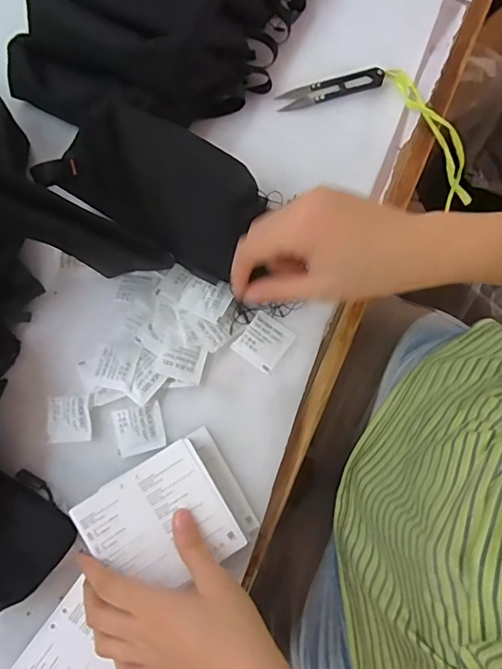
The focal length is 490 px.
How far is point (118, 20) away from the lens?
0.414 m

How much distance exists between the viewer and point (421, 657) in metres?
0.330

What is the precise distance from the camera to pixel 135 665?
324 mm

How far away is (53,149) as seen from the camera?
46.5cm

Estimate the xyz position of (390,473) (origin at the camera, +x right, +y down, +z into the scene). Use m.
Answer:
(0.115, 0.115, 0.401)

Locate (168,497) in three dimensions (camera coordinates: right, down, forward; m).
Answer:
(-0.063, 0.124, 0.368)

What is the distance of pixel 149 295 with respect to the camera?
420mm

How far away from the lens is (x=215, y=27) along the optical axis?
16.71 inches

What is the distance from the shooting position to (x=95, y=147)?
1.320 feet

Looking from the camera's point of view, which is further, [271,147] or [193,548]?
[271,147]

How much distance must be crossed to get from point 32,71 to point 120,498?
374mm

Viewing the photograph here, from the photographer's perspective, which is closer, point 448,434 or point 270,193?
point 448,434

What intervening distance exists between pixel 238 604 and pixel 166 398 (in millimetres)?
166

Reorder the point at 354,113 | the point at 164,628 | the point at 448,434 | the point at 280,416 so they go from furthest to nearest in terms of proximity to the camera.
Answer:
the point at 354,113, the point at 280,416, the point at 448,434, the point at 164,628

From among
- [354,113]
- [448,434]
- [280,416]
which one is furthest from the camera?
[354,113]

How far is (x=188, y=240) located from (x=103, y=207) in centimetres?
9.1

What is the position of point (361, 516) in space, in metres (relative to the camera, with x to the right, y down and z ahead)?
(0.092, 0.151, 0.404)

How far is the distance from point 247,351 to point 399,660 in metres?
0.253

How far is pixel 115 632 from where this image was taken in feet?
1.065

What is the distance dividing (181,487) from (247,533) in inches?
2.54

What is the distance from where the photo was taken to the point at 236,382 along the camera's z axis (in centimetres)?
41.2

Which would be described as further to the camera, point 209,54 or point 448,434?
point 209,54

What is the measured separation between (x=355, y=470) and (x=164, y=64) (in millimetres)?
384
